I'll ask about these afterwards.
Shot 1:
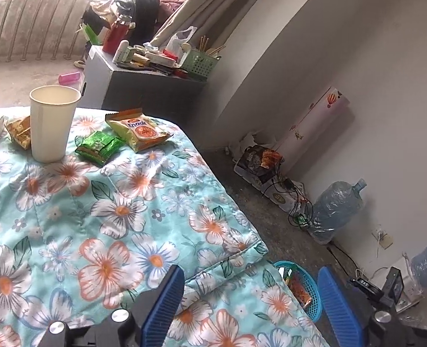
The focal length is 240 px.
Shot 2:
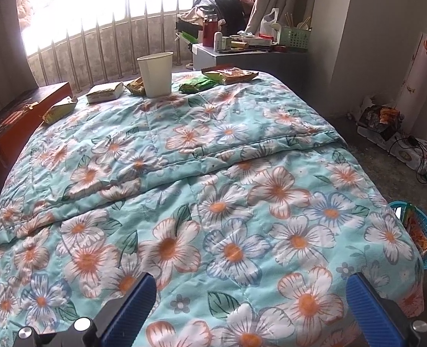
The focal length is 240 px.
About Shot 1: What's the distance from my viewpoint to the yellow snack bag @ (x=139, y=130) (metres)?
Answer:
About 0.38 m.
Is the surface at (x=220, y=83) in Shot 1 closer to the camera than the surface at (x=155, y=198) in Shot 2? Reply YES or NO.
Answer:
NO.
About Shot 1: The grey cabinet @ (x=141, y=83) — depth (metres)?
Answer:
About 0.93 m.
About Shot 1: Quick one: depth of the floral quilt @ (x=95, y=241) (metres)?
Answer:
About 0.22 m.
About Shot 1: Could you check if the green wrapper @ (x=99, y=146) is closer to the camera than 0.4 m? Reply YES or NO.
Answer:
YES.
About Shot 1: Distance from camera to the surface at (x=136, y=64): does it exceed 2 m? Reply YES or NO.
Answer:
NO.
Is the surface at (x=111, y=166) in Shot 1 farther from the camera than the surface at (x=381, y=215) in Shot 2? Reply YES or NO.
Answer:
YES.
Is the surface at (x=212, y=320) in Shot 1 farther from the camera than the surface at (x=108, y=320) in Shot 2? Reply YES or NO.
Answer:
YES.
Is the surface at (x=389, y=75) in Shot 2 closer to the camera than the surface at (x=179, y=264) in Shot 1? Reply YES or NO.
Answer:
NO.
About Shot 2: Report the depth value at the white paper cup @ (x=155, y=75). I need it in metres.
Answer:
About 0.41 m.
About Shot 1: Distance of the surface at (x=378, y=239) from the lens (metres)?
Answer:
About 1.28 m.
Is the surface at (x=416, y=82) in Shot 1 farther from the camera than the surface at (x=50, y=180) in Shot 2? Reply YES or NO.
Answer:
YES.
